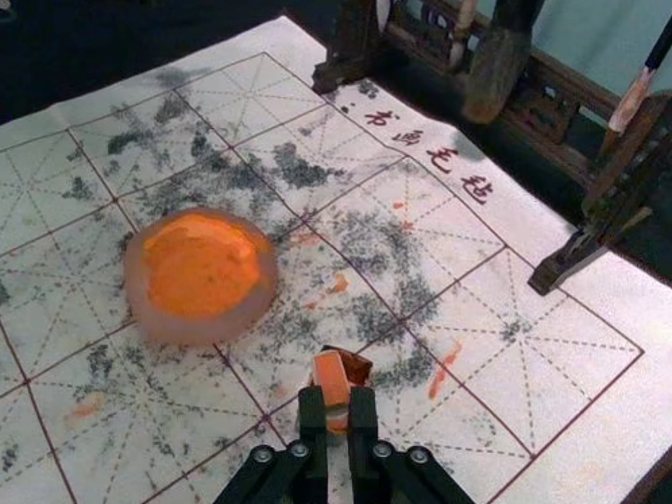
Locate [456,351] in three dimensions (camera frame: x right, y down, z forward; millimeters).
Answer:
(70, 58, 315)

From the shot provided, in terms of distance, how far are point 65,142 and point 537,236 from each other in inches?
14.40

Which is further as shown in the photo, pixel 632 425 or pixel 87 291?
pixel 87 291

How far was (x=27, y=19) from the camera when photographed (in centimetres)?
52.4

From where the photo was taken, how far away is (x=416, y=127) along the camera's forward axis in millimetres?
434

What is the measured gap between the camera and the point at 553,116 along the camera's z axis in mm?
333

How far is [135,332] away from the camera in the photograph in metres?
0.317

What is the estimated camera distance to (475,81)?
1.097ft

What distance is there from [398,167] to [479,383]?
16.9 centimetres

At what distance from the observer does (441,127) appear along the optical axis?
42.6 cm

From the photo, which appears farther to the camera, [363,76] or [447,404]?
[363,76]

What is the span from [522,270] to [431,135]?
132mm

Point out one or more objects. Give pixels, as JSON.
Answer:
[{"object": "block", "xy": [332, 380]}]

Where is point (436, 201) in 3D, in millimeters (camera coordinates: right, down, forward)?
(71, -36, 378)

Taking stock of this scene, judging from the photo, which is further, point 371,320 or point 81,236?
point 81,236

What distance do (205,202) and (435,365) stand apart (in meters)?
0.195

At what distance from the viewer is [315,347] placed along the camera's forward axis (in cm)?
31.2

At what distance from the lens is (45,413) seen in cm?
28.4
